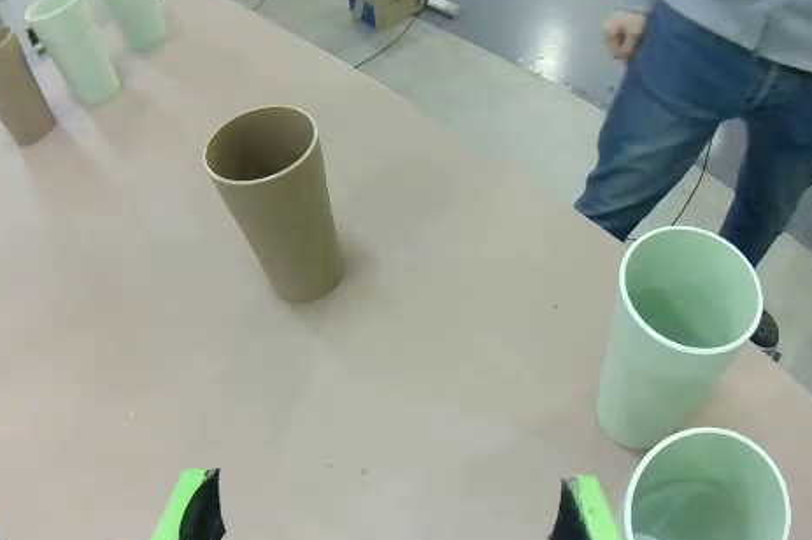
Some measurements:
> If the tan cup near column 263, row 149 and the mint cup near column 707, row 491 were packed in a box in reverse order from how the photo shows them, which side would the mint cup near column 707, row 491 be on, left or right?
left
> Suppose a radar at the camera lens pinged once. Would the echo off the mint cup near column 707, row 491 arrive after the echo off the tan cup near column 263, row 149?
no
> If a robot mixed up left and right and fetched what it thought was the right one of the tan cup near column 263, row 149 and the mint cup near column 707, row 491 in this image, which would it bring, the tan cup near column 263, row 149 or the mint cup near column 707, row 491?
the tan cup
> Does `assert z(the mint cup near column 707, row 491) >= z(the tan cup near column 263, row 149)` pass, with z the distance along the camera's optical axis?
no
